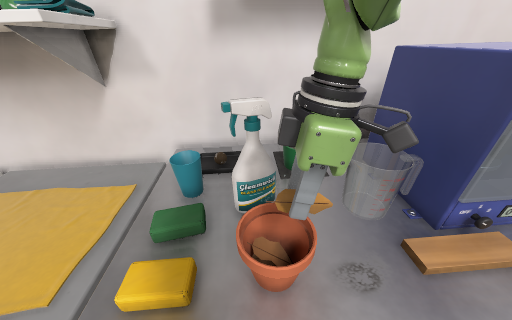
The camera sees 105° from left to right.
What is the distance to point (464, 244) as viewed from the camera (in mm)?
377

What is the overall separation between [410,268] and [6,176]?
4.189 ft

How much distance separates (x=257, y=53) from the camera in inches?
25.37

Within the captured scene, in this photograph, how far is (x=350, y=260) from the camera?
377 millimetres

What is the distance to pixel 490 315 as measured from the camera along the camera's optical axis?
11.73 inches

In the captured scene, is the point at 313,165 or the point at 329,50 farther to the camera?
the point at 313,165

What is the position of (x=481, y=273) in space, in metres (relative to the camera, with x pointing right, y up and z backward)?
(0.398, -0.200, -0.350)

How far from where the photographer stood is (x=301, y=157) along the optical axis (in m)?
0.191

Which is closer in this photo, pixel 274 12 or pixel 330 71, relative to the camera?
pixel 330 71

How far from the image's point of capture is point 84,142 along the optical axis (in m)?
0.759

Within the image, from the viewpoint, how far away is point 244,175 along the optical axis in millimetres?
425

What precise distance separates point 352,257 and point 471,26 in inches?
33.51

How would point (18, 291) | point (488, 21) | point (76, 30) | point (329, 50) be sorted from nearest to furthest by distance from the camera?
point (329, 50) < point (18, 291) < point (76, 30) < point (488, 21)

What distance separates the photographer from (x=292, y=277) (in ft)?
0.974

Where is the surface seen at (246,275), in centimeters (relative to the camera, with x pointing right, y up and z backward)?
(-1.7, -20.8, -35.8)

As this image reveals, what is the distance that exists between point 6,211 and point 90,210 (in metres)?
0.249

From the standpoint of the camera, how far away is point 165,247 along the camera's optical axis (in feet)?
1.349

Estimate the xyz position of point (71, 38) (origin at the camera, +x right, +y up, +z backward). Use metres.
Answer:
(-0.501, 0.330, -0.539)

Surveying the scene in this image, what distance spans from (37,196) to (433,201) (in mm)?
1095

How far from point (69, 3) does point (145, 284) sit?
0.589m

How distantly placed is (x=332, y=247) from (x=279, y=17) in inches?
25.32

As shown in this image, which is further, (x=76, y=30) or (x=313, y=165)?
(x=76, y=30)

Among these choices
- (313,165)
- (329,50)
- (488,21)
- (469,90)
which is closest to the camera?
(329,50)
